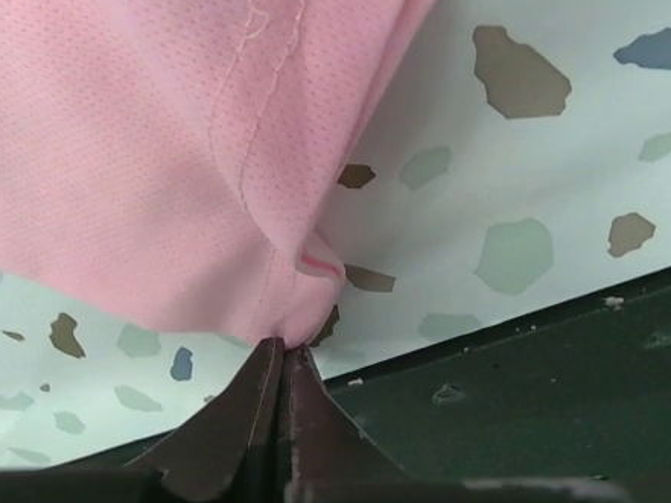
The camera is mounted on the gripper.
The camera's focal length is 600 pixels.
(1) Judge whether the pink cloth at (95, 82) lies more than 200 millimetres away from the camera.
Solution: no
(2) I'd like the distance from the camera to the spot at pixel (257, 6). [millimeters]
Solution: 91 millimetres
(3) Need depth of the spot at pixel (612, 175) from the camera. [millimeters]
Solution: 110 millimetres
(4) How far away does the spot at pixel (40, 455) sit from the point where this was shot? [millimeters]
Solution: 216 millimetres
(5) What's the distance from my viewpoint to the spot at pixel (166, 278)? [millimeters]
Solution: 136 millimetres
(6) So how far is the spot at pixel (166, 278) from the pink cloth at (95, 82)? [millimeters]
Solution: 48 millimetres
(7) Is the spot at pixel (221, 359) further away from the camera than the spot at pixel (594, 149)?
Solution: yes
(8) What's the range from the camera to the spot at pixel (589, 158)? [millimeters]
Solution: 108 millimetres
